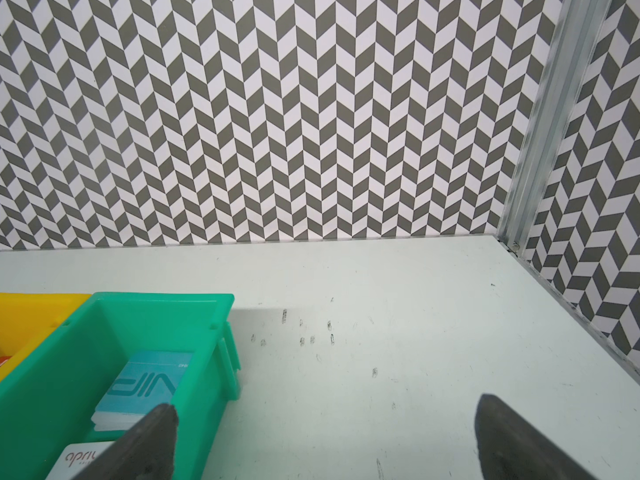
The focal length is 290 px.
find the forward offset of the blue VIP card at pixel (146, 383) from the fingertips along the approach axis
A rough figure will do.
0.11 meters along the approach axis.

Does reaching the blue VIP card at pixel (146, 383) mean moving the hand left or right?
Confirmed: left.

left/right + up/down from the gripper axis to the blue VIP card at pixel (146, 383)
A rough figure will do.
Shift 0.14 meters left and 0.12 meters down.

